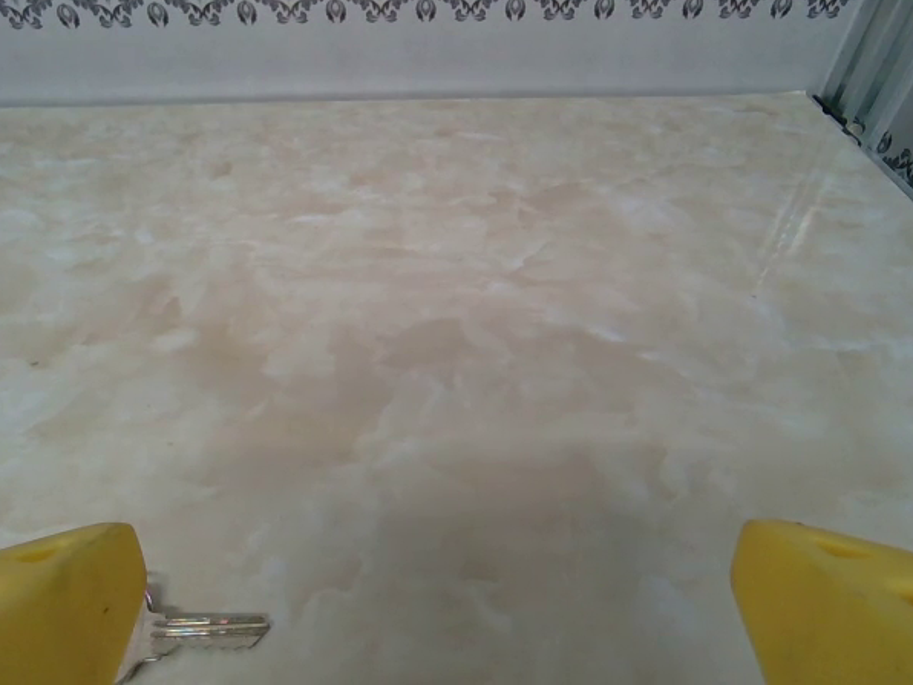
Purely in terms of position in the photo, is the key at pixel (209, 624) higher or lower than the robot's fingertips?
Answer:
lower
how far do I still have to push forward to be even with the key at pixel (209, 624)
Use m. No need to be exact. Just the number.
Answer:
0.05
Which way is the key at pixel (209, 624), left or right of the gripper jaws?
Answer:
left
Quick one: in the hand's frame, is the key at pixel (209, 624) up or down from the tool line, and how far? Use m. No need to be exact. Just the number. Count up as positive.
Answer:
-0.08
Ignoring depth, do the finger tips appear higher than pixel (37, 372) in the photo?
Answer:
no
